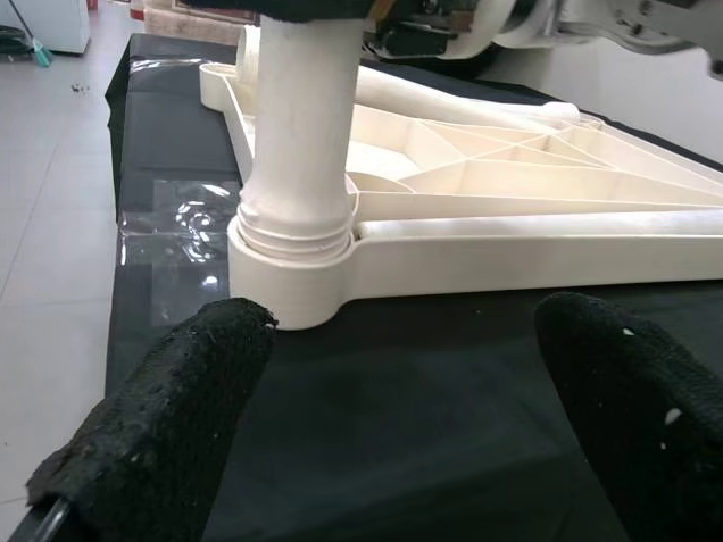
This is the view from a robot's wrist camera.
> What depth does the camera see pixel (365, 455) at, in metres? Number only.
0.194
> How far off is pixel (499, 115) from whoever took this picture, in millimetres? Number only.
518
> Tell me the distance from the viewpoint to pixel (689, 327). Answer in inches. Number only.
12.3
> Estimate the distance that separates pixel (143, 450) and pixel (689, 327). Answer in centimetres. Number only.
35.8
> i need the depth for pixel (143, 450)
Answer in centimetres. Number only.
5.6
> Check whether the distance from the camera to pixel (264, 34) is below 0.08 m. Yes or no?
No
